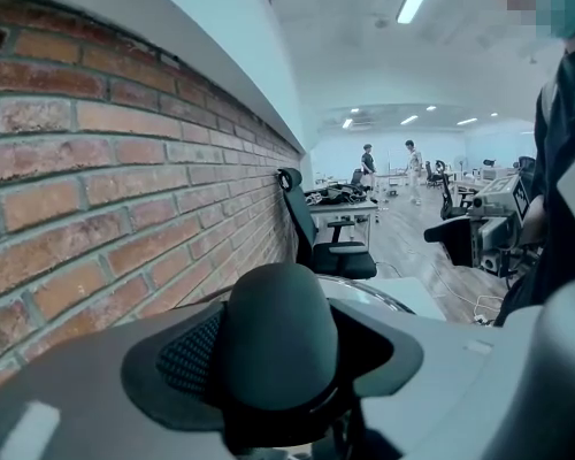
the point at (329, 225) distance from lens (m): 1.51
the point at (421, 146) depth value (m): 5.11
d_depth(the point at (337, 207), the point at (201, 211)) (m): 1.19
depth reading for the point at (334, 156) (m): 6.04
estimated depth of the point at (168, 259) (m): 0.30
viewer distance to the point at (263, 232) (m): 0.88
